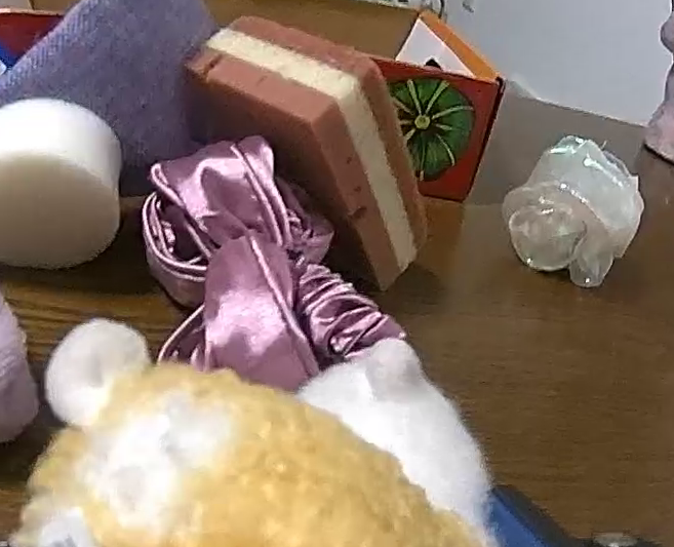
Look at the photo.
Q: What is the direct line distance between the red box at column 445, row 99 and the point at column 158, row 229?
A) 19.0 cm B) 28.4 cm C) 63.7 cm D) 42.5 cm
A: A
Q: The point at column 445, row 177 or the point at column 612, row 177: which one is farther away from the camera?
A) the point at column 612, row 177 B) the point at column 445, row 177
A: B
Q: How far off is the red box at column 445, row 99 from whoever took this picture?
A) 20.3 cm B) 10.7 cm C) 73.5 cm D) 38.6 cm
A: D
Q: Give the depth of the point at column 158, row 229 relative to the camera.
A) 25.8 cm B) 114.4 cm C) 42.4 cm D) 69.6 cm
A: A
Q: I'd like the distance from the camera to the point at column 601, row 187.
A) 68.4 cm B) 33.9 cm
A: B
